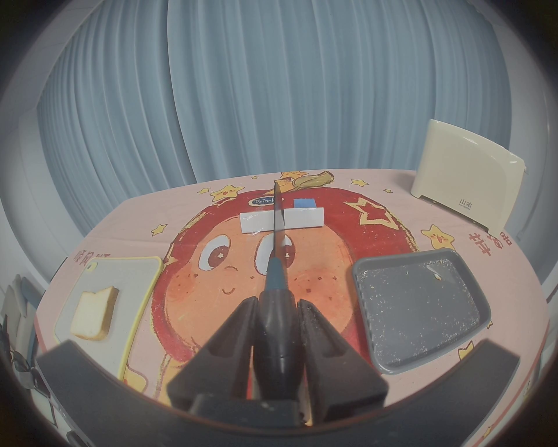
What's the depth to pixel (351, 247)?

Roughly 16.9 centimeters.

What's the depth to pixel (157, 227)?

Roughly 25.3 centimeters.

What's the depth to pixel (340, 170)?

Roughly 37.7 centimeters.

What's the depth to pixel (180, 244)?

Roughly 20.6 centimeters.

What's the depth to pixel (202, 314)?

Roughly 12.2 centimeters.

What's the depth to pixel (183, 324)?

Roughly 11.3 centimeters.

